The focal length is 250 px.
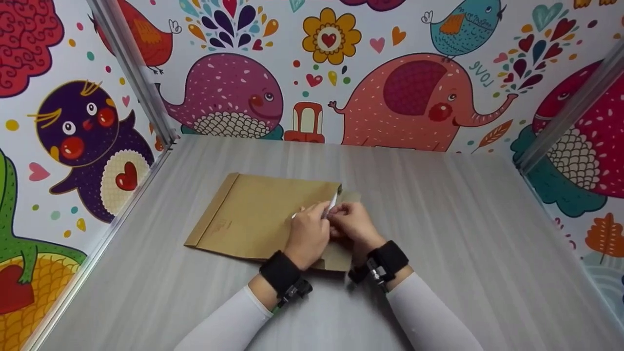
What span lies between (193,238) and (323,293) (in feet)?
1.071

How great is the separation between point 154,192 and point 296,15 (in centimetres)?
59.2

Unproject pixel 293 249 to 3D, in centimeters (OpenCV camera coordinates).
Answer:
(-3.5, 14.6, 47.6)

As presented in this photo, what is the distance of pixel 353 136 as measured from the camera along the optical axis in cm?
83.1

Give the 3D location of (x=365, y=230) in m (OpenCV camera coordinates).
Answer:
(0.106, 0.119, 0.509)

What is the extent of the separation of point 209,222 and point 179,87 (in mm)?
418

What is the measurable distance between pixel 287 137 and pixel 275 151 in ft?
0.222

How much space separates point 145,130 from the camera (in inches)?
31.09

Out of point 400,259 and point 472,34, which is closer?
point 400,259

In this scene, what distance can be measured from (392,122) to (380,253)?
1.455 feet

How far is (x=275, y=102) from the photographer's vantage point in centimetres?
76.5

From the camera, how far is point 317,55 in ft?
2.156

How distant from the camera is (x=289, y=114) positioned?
0.792 meters

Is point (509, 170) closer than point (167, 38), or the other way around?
point (167, 38)

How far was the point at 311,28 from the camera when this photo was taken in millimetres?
615

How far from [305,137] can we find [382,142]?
25.7 cm

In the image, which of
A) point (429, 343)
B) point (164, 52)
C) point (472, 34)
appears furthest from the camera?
point (164, 52)

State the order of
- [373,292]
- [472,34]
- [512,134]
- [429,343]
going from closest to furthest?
[429,343], [373,292], [472,34], [512,134]

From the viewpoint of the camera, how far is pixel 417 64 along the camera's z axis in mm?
658

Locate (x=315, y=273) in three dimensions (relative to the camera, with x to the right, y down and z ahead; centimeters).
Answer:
(0.6, 22.6, 56.4)

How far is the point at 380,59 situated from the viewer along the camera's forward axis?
0.653m

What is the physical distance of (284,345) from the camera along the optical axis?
47.1 cm
